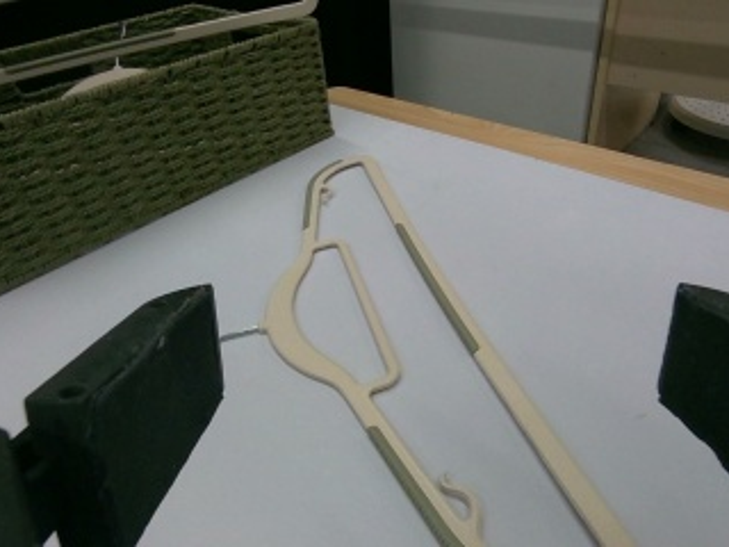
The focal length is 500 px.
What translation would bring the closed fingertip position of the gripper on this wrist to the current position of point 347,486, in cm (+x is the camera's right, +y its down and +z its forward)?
(-2.4, 9.5, 12.6)

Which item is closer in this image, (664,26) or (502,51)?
(664,26)

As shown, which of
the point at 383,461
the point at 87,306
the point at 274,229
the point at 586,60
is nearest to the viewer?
the point at 383,461

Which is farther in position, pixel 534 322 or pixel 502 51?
pixel 502 51

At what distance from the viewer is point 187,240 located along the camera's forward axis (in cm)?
42.9

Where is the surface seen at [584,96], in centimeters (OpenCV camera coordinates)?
(64.3, -51.6, 140.3)

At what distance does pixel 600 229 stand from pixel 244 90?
0.340m

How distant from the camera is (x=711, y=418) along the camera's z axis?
3.14 inches

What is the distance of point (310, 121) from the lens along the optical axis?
1.762 ft

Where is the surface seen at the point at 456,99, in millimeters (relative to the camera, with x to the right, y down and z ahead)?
(316, -593, 1667)

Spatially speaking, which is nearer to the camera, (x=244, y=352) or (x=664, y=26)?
(x=244, y=352)

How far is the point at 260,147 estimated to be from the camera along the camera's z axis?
1.666 ft

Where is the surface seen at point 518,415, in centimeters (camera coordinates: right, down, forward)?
(8.0, 7.4, 25.3)

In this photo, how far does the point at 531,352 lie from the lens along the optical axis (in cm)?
28.5

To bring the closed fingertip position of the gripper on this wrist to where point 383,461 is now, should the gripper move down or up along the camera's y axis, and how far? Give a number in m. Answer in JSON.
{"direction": "down", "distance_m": 0.087}

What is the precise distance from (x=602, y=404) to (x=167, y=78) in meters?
0.408

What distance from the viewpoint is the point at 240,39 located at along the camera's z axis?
609 millimetres

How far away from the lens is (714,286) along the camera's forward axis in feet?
1.002

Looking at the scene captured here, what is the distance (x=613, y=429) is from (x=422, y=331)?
121 millimetres

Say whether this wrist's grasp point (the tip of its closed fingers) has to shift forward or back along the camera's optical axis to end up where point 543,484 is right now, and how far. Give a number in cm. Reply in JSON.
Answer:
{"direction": "forward", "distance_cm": 11.2}

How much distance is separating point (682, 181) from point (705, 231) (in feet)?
0.382

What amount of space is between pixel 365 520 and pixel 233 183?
1.205 feet

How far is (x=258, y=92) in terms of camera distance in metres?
0.483

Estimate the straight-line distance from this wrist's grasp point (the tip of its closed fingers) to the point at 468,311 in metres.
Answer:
0.214

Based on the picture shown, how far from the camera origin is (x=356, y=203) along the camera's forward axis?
0.442 m

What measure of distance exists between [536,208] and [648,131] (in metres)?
1.720

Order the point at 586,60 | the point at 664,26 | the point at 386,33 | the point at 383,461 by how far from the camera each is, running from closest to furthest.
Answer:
1. the point at 383,461
2. the point at 664,26
3. the point at 586,60
4. the point at 386,33
